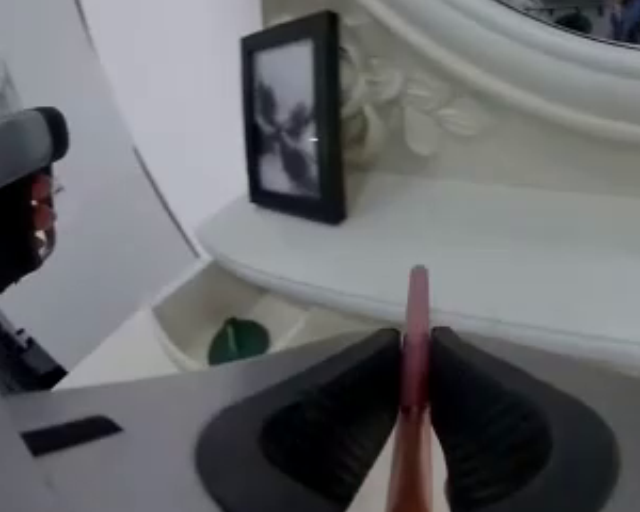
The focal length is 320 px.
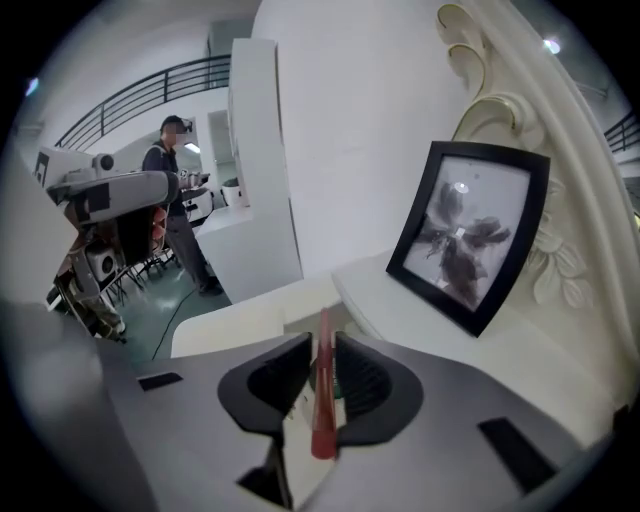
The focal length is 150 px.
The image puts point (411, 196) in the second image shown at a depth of 23 cm.
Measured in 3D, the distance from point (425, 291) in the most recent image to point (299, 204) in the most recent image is 79 cm.
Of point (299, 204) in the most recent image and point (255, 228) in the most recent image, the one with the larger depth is point (255, 228) in the most recent image.
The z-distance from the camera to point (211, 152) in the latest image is 194 cm.
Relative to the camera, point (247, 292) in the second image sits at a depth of 112 cm.
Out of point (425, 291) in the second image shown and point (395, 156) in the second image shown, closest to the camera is point (425, 291) in the second image shown.
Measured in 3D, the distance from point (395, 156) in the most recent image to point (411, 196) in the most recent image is 8 cm.
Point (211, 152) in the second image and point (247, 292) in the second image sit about 261 cm from each other.
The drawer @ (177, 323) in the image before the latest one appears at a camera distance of 30 cm.
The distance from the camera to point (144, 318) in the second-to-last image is 41 cm.
